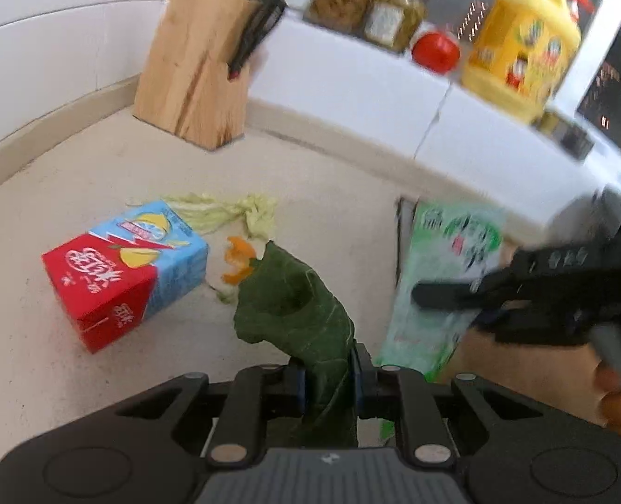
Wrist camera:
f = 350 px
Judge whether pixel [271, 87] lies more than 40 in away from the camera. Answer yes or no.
No
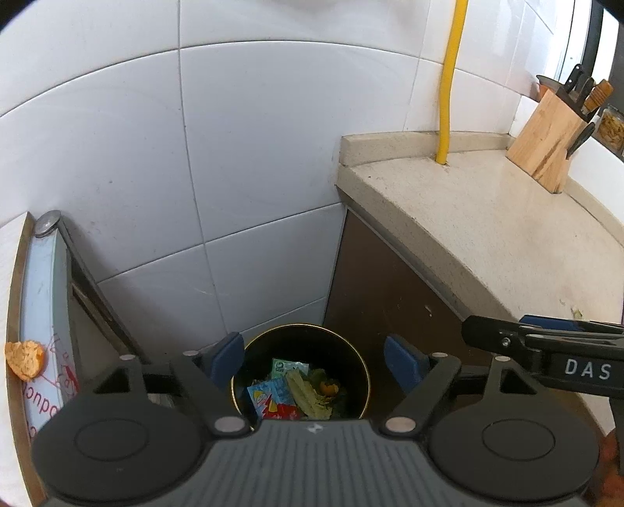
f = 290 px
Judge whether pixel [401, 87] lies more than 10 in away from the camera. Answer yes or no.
Yes
